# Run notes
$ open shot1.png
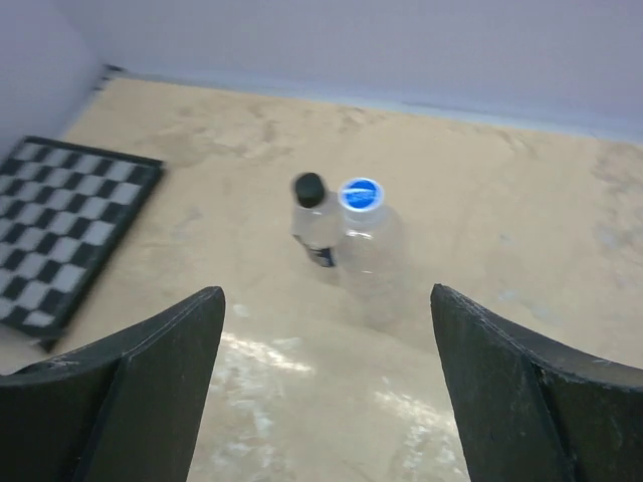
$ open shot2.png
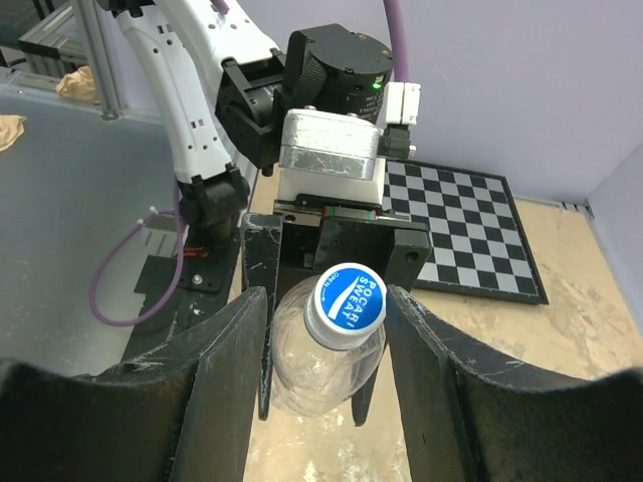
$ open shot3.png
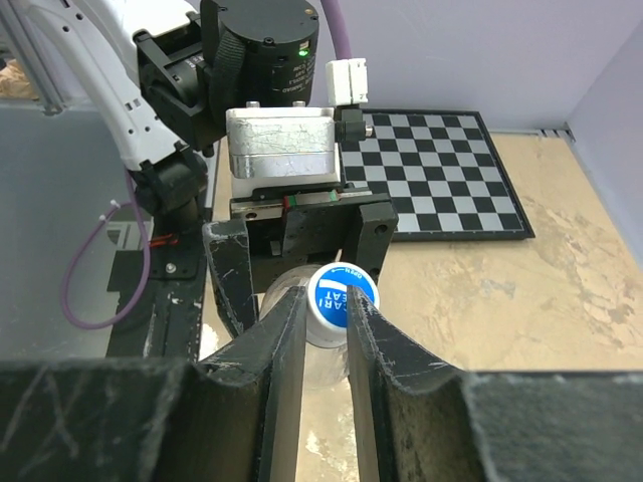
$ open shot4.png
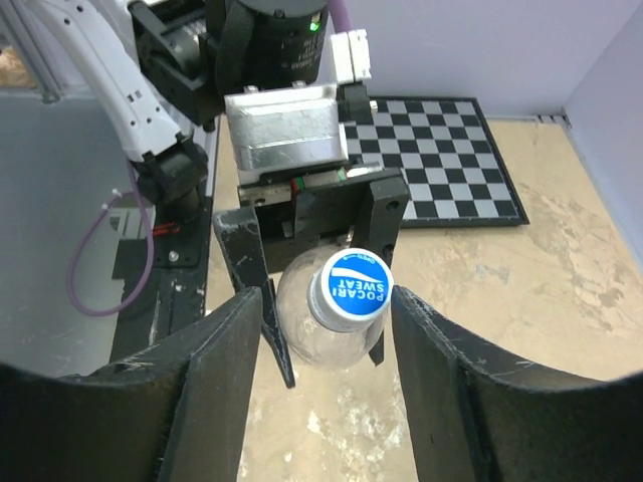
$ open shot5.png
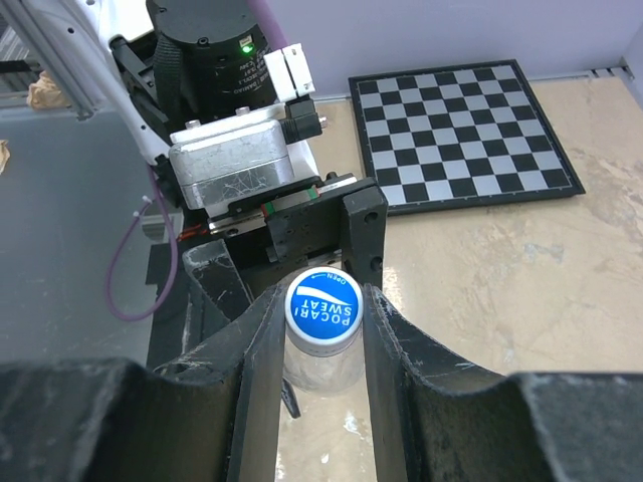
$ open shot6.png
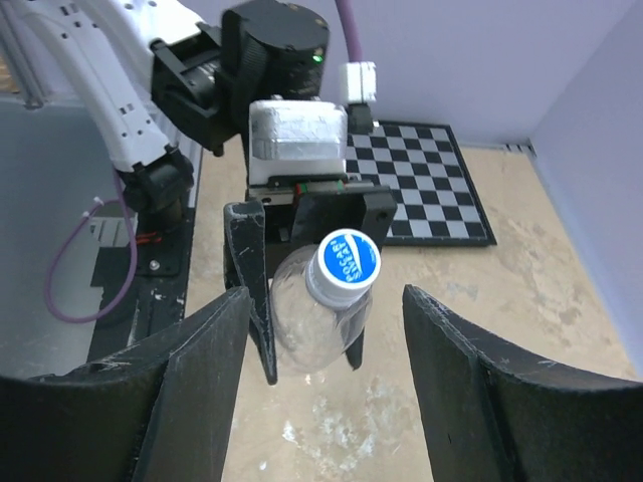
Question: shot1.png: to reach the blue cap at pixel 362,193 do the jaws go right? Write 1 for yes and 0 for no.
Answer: 1

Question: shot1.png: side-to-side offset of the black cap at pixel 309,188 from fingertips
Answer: Left: 1.6 centimetres.

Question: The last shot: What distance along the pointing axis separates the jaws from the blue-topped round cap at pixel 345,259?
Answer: Approx. 2.7 centimetres.

